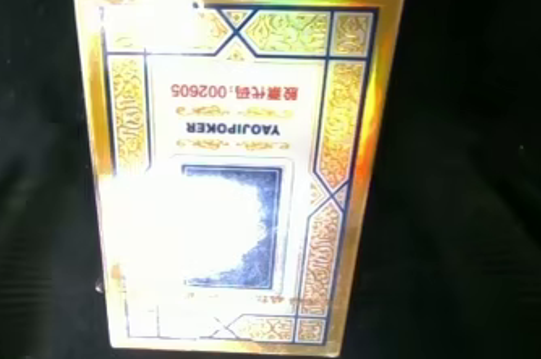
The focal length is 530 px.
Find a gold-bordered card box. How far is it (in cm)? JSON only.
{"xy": [237, 57], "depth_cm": 9.9}
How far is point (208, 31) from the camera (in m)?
0.097
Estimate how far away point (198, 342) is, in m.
0.135
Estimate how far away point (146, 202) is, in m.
0.117
